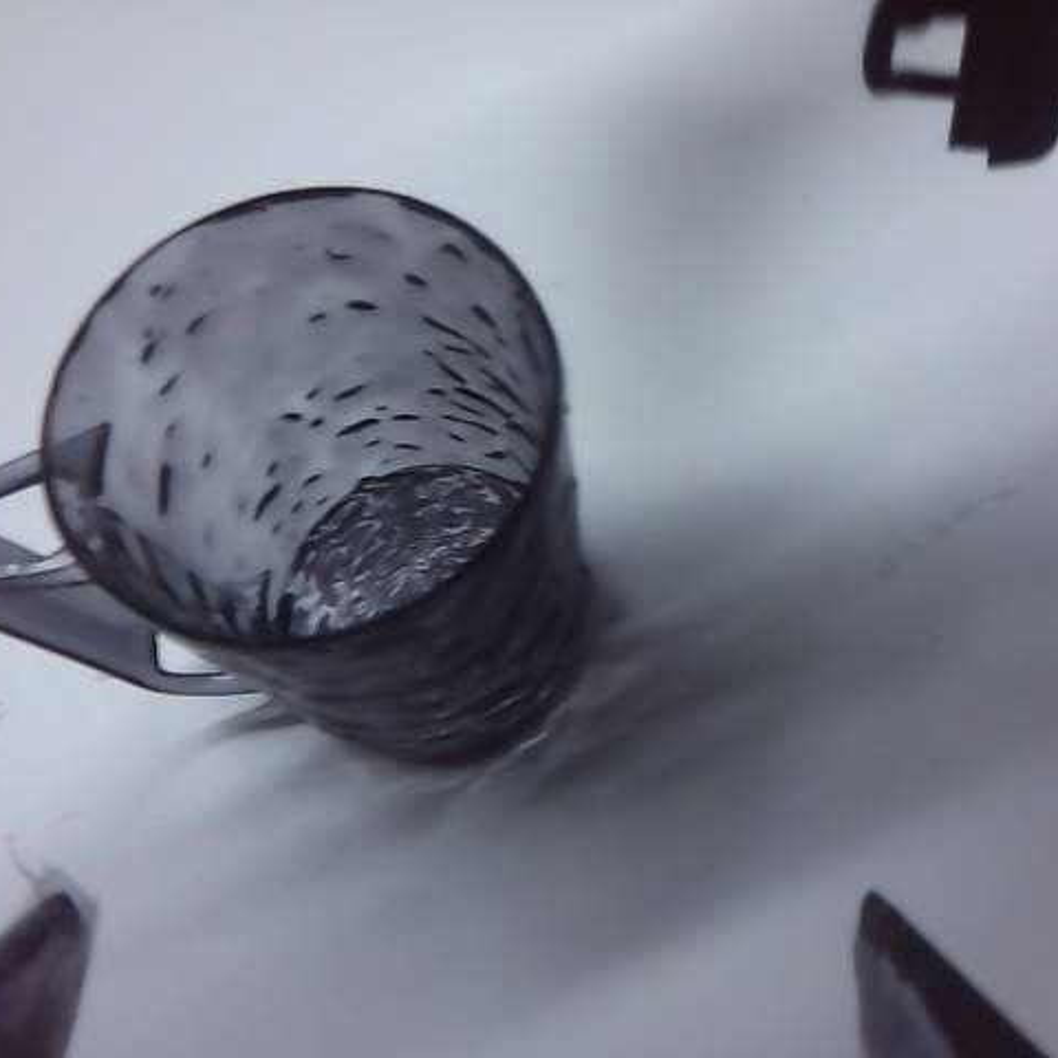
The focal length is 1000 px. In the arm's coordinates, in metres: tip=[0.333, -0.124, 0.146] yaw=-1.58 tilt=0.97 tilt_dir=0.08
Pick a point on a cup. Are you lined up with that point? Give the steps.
Cup: pixel (318, 463)
Spot straight below the gripper: (582, 986)
Gap right in the picture ~ -0.057 m
Gap up in the picture ~ 0.104 m
Picture right, in the arm's axes = (cos(yaw), sin(yaw)) = (cos(-1.58), sin(-1.58)) = (-0.009, -1.000)
Picture up, in the arm's axes = (-sin(yaw), cos(yaw)) = (1.000, -0.009)
Move = gap right * picture right + gap up * picture up = -0.057 * (-0.009, -1.000) + 0.104 * (1.000, -0.009) = (0.105, 0.056) m
New position = tip + move = (0.333, -0.124) + (0.105, 0.056) = (0.438, -0.068) m
Length of the move = sqrt(0.105**2 + 0.056**2) = 0.119 m
Lined up (within 0.02 m)? 0.119 >= 0.02, so no
